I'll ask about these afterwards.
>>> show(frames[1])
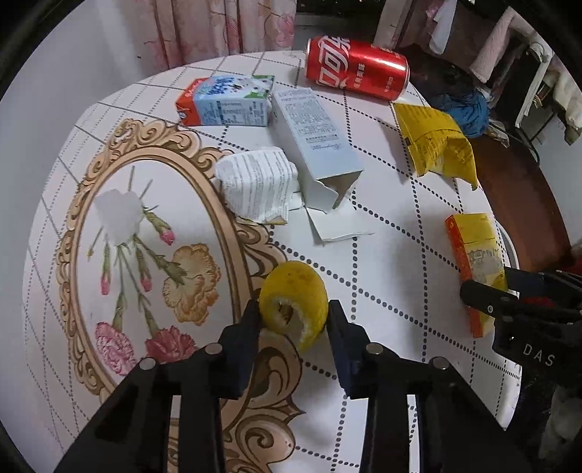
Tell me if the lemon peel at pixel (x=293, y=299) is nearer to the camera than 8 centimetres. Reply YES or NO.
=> NO.
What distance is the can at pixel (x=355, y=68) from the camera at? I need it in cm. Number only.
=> 17.5
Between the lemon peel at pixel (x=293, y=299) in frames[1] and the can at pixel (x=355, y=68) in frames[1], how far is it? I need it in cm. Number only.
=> 22.3
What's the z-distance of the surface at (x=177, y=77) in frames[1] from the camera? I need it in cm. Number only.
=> 23.0
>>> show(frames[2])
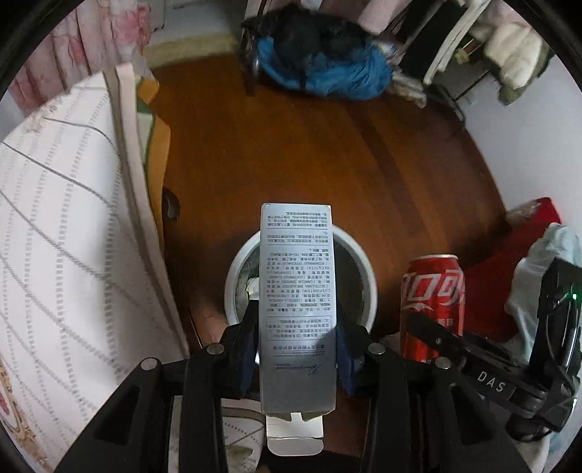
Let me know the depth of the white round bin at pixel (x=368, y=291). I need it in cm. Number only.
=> 35.9
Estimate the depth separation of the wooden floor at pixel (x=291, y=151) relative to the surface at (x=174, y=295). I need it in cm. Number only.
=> 20.0
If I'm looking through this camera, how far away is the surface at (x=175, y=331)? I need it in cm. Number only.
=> 20.8
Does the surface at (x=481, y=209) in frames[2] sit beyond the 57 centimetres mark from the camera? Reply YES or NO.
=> YES.
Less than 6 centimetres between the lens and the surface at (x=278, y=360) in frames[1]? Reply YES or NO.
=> NO.
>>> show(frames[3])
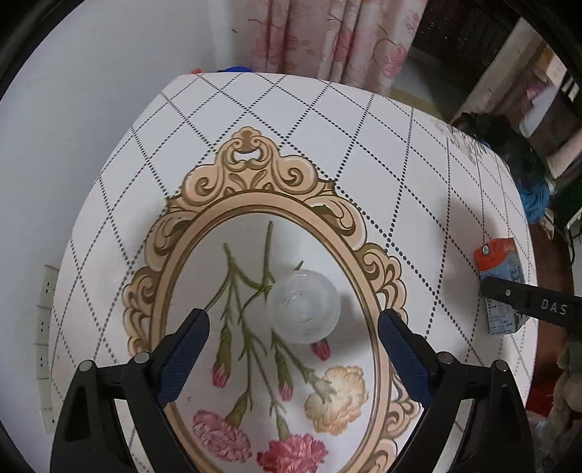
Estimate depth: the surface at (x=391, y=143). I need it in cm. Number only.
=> 20.4
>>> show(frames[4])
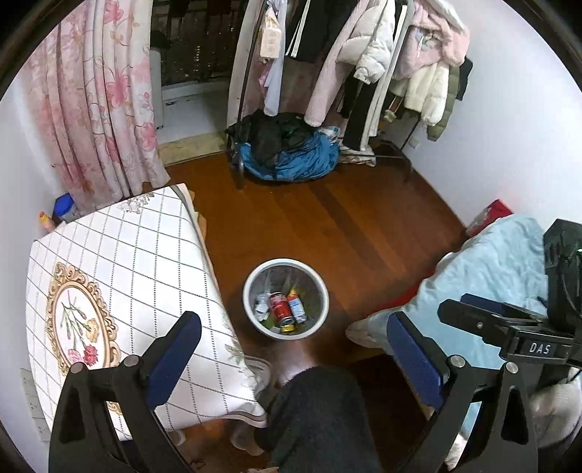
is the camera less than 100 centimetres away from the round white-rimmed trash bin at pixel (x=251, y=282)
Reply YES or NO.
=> YES.
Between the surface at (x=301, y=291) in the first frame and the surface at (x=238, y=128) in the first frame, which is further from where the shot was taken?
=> surface at (x=238, y=128) in the first frame
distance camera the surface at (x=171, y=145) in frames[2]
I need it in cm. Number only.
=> 61.1
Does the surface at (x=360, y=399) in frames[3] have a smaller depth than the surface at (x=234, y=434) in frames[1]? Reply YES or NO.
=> NO.
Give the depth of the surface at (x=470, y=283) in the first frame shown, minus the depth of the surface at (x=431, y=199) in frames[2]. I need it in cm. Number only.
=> -73.0
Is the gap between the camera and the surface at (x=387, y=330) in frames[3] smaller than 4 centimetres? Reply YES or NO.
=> NO.
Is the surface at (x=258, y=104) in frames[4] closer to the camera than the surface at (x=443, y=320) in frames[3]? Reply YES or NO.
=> NO.
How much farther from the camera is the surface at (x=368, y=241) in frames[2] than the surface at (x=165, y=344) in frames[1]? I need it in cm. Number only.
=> 58.7
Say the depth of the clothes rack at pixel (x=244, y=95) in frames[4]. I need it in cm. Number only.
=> 95.8
